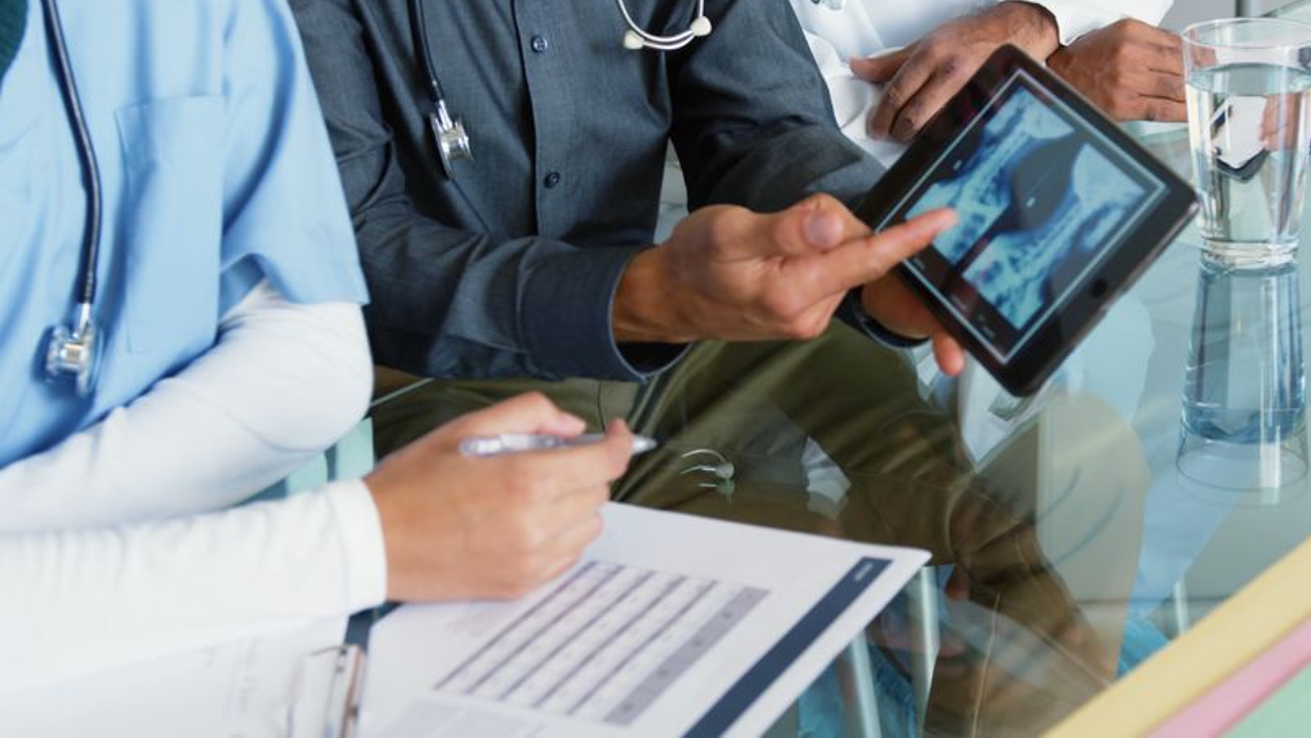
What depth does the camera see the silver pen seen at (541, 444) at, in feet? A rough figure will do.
Close to 5ft.
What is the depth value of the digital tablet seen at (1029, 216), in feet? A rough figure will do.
It's roughly 5ft from the lens.
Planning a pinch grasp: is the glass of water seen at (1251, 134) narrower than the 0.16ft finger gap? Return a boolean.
False
